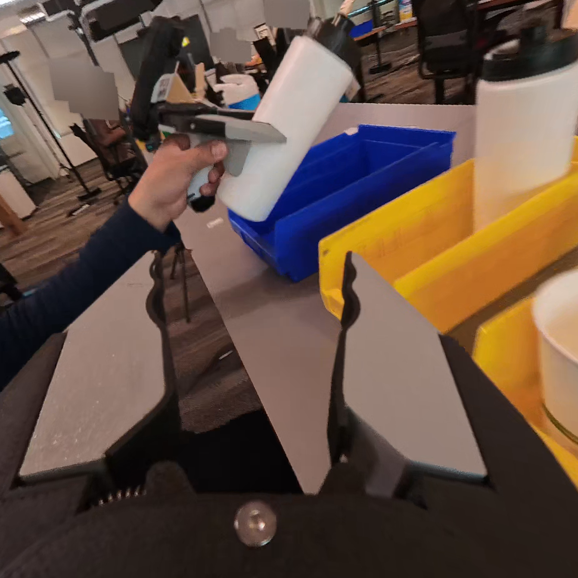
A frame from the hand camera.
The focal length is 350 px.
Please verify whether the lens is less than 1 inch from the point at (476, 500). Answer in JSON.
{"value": false}
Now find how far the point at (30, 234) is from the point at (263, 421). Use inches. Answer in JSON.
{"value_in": 200.7}
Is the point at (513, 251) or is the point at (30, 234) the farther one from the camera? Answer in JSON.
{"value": "point at (30, 234)"}
